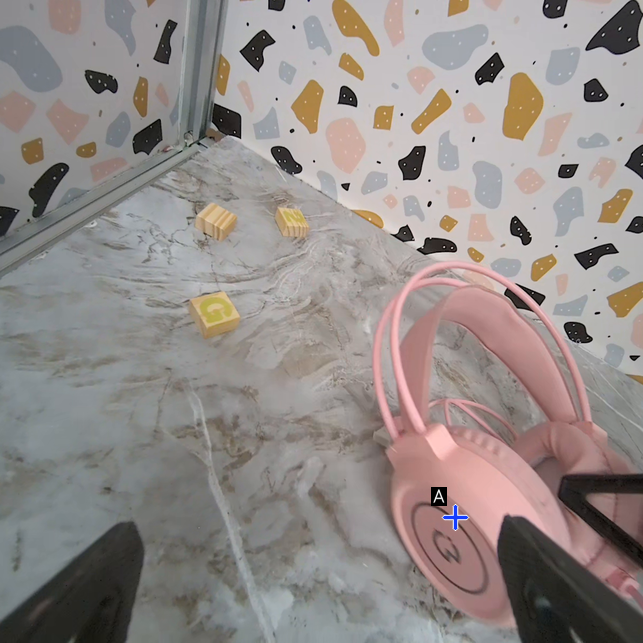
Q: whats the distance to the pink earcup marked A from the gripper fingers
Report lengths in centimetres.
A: About 12.8 centimetres.
